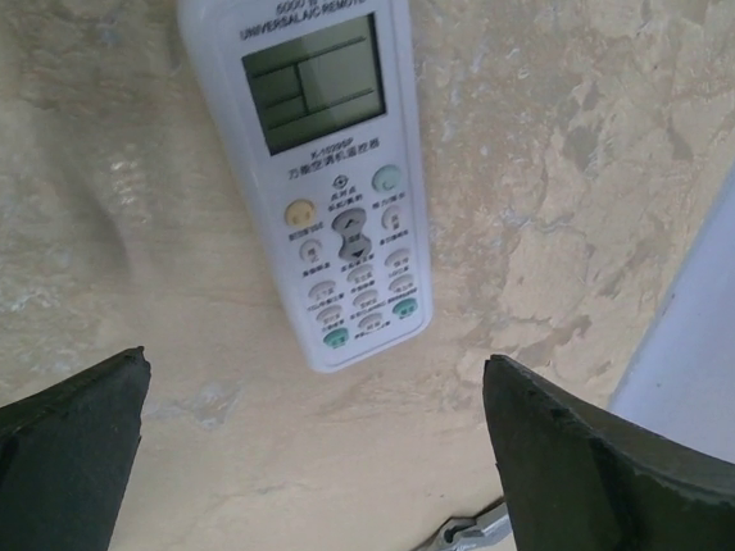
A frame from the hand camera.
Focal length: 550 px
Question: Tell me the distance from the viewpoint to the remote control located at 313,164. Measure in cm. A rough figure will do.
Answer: 14 cm

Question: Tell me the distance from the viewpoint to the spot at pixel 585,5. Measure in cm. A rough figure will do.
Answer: 17 cm

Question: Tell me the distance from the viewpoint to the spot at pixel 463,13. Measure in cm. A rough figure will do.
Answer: 15 cm

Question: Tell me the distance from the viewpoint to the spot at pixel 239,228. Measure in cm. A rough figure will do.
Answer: 16 cm

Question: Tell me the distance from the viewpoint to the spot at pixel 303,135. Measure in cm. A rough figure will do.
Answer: 13 cm

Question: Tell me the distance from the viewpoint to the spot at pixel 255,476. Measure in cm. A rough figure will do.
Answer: 26 cm

